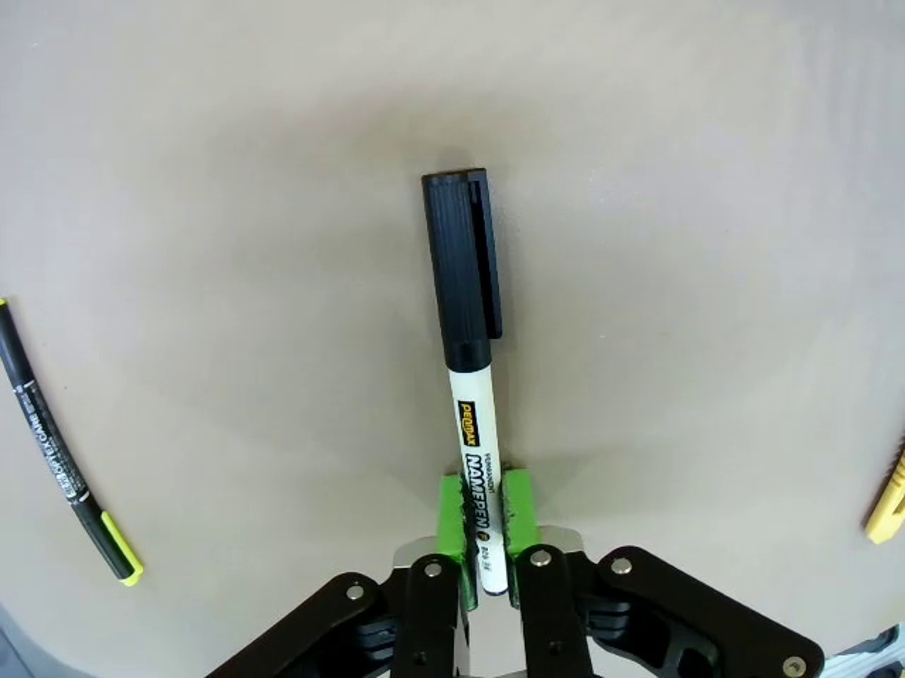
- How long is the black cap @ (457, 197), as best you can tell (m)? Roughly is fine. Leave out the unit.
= 0.05
